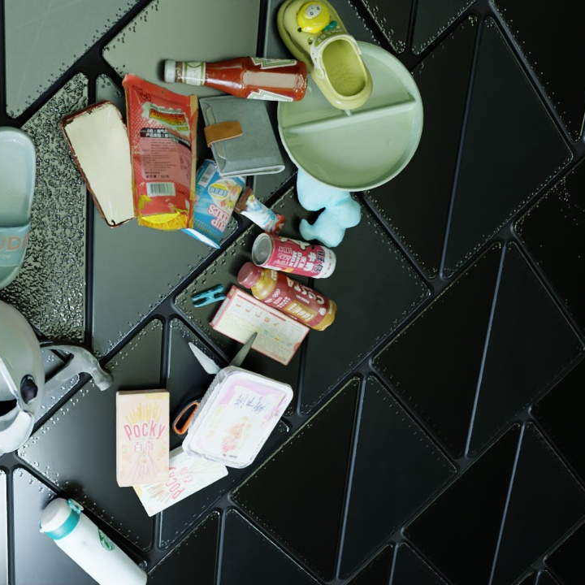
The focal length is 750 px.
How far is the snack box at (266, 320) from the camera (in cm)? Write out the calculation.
Endpoints: (220, 305), (297, 349)
Physical size ≈ 14.8 cm
Size in pixels = √((297 − 220)² + (349 − 305)²) = 89 px
Distance from the camera = focal length × physical size / size in pixels = 750 × 14.8 / 89 = 124.7 cm
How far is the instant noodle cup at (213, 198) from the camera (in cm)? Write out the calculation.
Endpoints: (213, 160), (188, 234)
Physical size ≈ 11.8 cm
Size in pixels = √((213 − 188)² + (234 − 160)²) = 78 px
Distance from the camera = focal length × physical size / size in pixels = 750 × 11.8 / 78 = 113.5 cm
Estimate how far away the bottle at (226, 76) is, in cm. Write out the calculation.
Endpoints: (163, 71), (306, 81)
Physical size ≈ 20.9 cm
Size in pixels = √((306 − 163)² + (81 − 71)²) = 143 px
Distance from the camera = focal length × physical size / size in pixels = 750 × 20.9 / 143 = 109.6 cm
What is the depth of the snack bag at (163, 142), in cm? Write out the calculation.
Endpoints: (159, 85), (159, 229)
Physical size ≈ 20.2 cm
Size in pixels = 229 − 85 = 144 px
Distance from the camera = focal length × physical size / size in pixels = 750 × 20.2 / 144 = 105.2 cm
